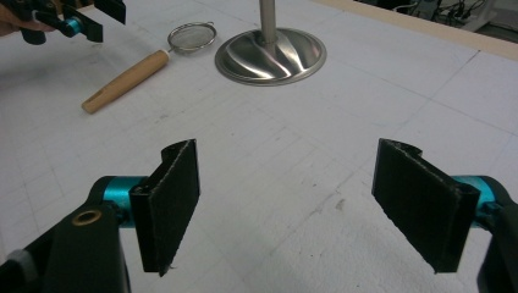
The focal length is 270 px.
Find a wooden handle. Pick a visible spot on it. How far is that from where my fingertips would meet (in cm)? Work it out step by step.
Where the fingertips would meet: at (279, 161), depth ≈ 11.2 cm
Wooden handle: at (153, 62), depth ≈ 33.8 cm
Ahead = object depth - fingertip depth = 33.8 - 11.2 = 22.6 cm
Right of the fingertips ≈ -14.3 cm
Down from the fingertips ≈ -11.3 cm
Distance = sqrt(ahead^2 + right^2 + down^2) = sqrt(22.6^2 + (-14.3)^2 + (-11.3)^2) = 29.0 cm
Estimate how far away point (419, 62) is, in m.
0.316
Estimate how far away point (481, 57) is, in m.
0.311
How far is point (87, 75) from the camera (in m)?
0.363
